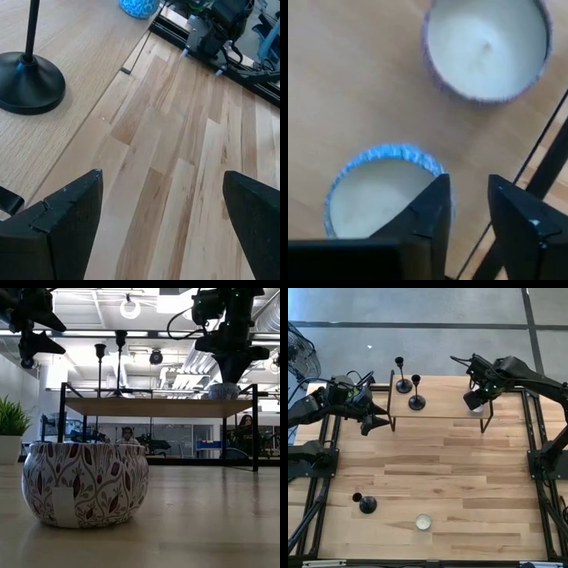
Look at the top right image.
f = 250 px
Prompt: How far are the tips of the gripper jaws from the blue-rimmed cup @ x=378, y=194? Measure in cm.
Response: About 4.9 cm from the blue-rimmed cup @ x=378, y=194.

